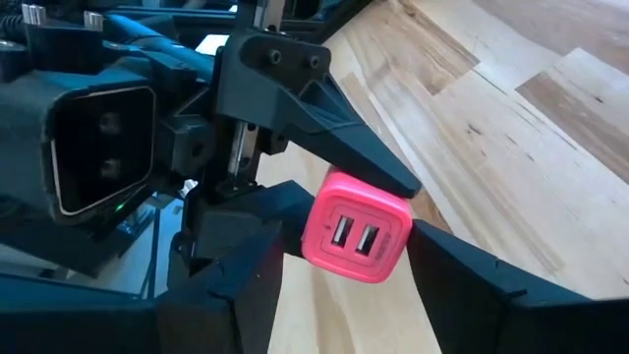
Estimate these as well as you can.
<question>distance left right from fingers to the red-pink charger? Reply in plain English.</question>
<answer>About 0.2 centimeters right.</answer>
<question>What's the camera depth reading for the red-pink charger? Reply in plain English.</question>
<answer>Somewhere near 10.5 centimeters.</answer>
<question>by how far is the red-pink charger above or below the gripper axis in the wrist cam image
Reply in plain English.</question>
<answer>Offset is 0.3 centimeters up.</answer>
